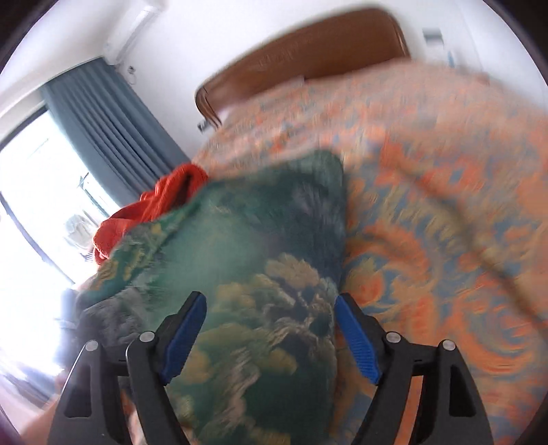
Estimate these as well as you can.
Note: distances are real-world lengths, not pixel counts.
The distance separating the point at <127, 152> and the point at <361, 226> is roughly 88.9 in.
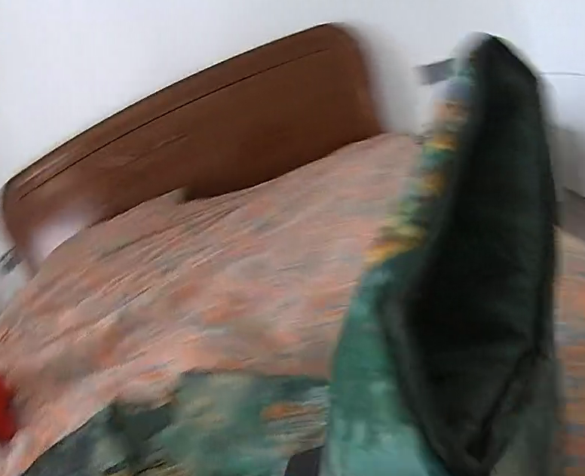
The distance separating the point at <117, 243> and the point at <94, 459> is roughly 46.5 in.
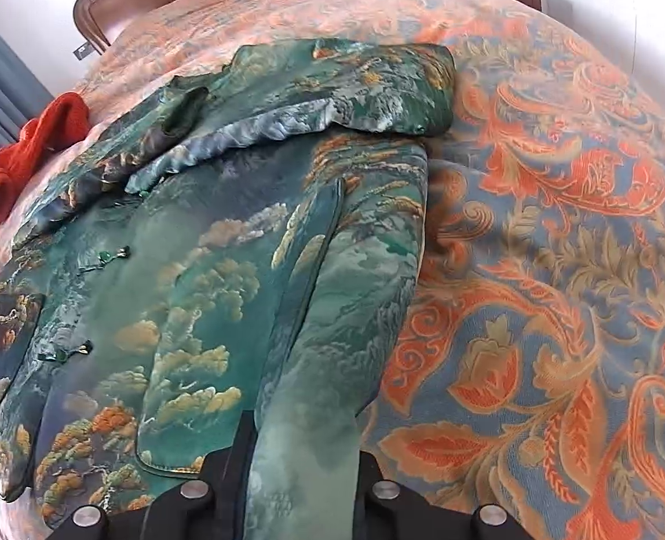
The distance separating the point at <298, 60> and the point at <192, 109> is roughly 5.8 in.
